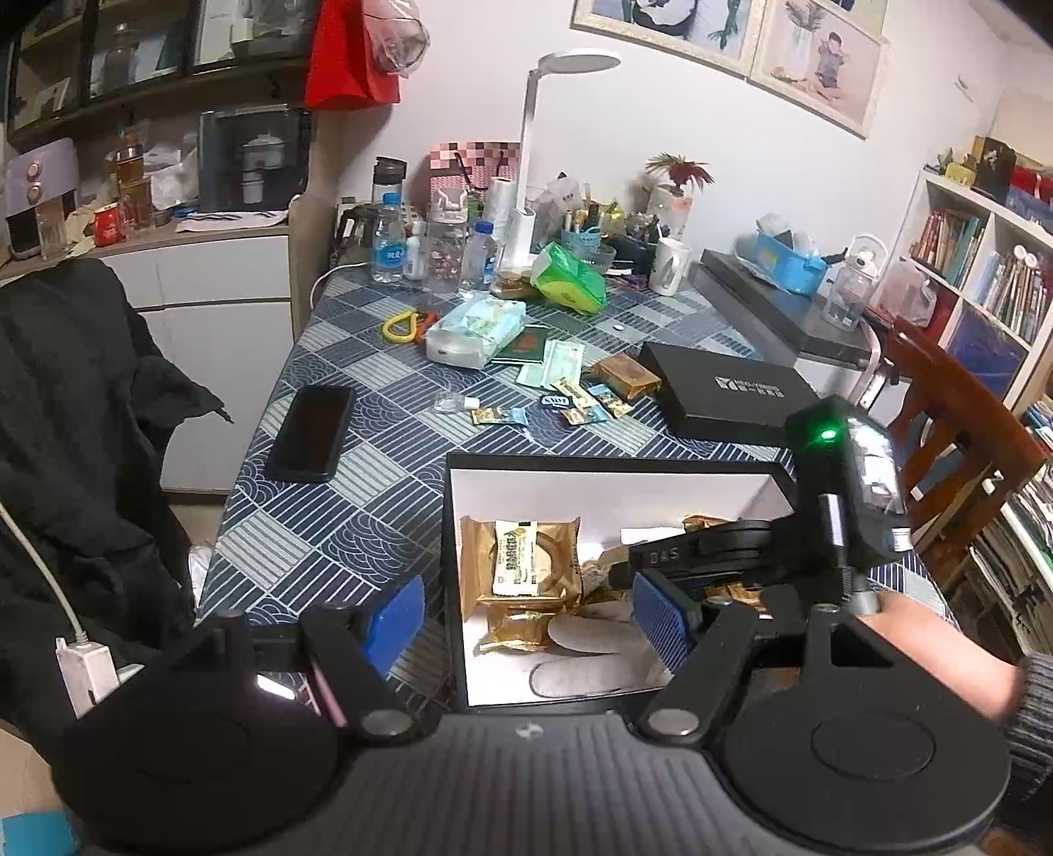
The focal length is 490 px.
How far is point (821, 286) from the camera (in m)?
1.179
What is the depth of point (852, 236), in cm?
131.3
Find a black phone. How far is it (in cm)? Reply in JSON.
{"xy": [305, 453], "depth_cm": 48.6}
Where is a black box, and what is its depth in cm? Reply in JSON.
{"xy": [715, 396], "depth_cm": 66.5}
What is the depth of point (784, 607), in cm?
21.7
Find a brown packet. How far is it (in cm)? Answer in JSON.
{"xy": [619, 369], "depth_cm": 67.9}
